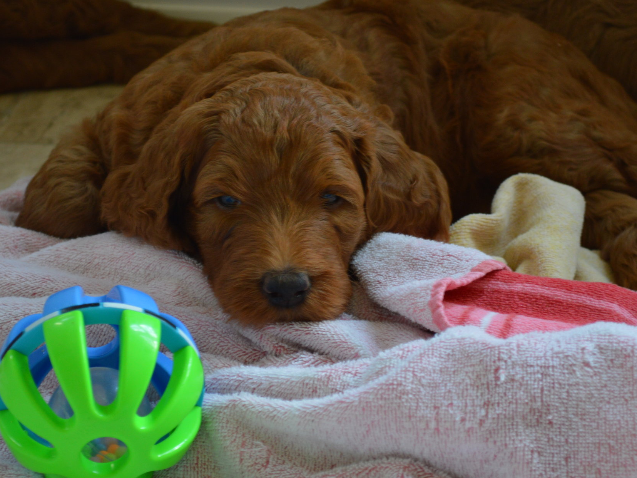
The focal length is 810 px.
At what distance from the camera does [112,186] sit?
248 cm

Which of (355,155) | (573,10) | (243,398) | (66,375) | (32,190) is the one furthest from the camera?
(573,10)

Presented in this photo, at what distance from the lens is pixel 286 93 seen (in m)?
2.25

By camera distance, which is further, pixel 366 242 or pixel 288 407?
pixel 366 242

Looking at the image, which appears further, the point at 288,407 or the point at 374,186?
the point at 374,186

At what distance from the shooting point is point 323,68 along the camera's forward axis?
2583mm

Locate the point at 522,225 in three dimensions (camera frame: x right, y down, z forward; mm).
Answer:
(711, -49, 2823)

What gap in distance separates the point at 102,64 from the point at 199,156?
240 centimetres

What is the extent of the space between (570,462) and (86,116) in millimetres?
2993

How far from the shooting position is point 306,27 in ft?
9.57

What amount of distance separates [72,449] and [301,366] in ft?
2.10

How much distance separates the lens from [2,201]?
3.11 meters

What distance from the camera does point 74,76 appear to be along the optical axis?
4357mm

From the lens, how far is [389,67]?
3040 millimetres

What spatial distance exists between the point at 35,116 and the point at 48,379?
8.09 feet

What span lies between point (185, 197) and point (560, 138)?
1.48 m

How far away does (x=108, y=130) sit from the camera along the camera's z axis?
273 centimetres

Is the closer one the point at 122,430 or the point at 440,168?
the point at 122,430

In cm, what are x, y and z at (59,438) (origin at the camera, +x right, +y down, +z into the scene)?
(-51, 39, 159)

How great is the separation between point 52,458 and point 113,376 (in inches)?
8.2

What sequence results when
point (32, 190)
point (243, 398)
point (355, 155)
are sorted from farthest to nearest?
point (32, 190) → point (355, 155) → point (243, 398)

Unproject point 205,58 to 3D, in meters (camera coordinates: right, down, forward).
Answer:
(-0.37, -0.60, 2.64)

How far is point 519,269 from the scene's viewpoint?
263cm
